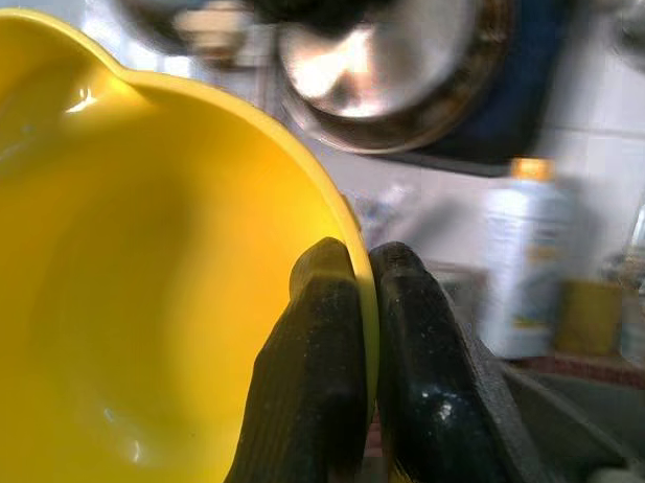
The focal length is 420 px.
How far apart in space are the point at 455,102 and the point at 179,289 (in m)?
0.42

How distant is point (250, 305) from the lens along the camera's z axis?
0.13 metres

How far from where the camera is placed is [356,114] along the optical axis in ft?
1.61

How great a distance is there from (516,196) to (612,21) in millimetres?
244

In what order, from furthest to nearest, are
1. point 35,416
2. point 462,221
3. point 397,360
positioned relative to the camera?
point 462,221
point 35,416
point 397,360

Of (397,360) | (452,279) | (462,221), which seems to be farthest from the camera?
(462,221)

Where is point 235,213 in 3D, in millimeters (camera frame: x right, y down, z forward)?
(-25, -8, 124)

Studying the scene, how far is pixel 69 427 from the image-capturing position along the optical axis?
0.14m

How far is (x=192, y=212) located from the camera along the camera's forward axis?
12.9 centimetres

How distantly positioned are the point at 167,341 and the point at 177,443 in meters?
0.03

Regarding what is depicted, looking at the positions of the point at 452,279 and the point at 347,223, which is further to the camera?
the point at 452,279

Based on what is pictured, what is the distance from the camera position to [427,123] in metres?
0.48

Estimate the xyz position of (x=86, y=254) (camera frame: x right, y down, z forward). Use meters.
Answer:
(-0.078, 0.004, 0.138)

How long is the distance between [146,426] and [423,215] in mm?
479

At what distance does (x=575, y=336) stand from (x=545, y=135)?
257 millimetres

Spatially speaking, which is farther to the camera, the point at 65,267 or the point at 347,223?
the point at 65,267

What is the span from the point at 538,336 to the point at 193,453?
1.533 ft

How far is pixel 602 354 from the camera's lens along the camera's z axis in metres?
0.53

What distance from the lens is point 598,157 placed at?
1.728ft

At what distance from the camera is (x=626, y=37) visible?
469mm

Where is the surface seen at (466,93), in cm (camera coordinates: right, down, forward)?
(16.1, -16.6, 46.6)

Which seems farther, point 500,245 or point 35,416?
point 500,245

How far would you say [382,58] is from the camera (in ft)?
1.54
